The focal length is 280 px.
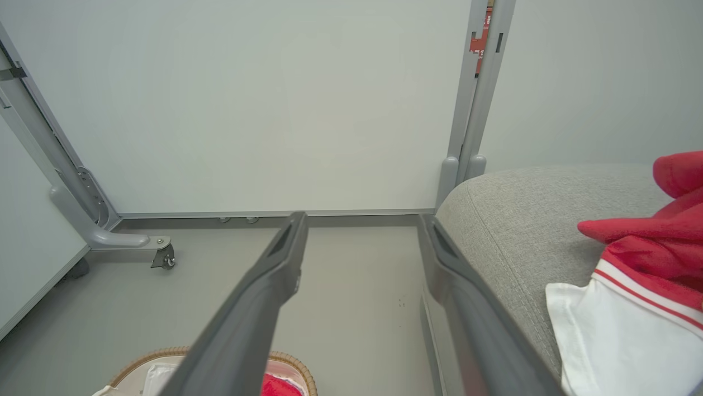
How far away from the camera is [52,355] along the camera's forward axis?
0.54m

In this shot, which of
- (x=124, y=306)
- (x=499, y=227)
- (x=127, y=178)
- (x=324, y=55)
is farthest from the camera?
(x=127, y=178)

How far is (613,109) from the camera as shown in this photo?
58.4cm

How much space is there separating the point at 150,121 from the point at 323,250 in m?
0.52

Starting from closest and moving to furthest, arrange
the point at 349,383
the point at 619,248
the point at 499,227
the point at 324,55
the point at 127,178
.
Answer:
the point at 619,248 → the point at 499,227 → the point at 349,383 → the point at 324,55 → the point at 127,178

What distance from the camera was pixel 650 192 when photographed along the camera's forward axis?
0.31m

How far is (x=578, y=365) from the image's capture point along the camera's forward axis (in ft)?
0.60

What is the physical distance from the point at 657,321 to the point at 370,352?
1.453 feet

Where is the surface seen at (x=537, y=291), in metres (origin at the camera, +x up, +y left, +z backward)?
(-0.084, -0.168, -0.243)

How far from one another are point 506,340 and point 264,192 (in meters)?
0.73

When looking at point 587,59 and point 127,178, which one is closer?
point 587,59

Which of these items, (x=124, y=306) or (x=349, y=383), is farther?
(x=124, y=306)

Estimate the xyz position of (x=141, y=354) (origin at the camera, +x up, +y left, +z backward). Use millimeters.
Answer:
(-315, 424, -537)

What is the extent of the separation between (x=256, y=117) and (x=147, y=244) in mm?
438

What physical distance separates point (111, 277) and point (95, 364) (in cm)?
24.8

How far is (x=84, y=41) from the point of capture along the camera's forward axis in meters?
0.53

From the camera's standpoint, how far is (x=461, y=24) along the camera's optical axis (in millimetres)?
511

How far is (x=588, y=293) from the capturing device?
0.20m

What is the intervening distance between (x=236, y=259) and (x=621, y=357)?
74.6cm

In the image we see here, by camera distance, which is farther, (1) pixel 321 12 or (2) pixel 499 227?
(1) pixel 321 12

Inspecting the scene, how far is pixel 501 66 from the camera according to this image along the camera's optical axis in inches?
21.67

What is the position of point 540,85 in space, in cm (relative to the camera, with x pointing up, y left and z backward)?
(23.7, -40.0, -56.6)

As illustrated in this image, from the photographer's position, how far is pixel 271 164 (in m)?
0.69
